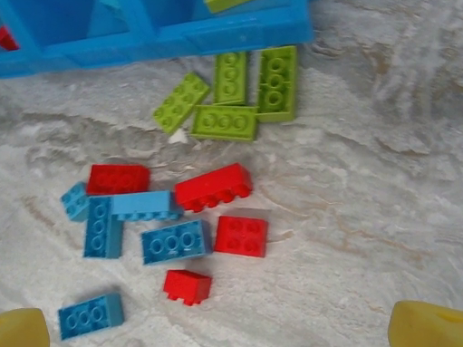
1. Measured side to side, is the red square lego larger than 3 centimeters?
Yes
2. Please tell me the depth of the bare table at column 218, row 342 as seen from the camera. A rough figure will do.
The estimated depth of the bare table from the camera is 31 centimeters.
